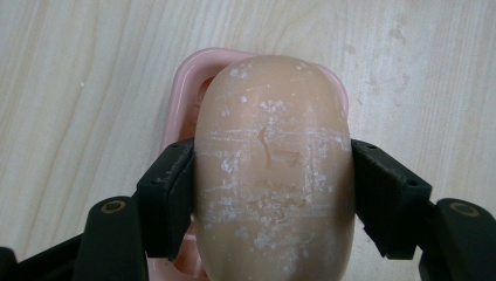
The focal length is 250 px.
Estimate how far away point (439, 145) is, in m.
0.154
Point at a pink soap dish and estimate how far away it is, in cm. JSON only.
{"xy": [208, 61], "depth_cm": 12.4}
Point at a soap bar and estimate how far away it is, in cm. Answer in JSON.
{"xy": [274, 210], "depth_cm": 7.2}
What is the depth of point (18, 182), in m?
0.149
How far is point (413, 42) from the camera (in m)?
0.157
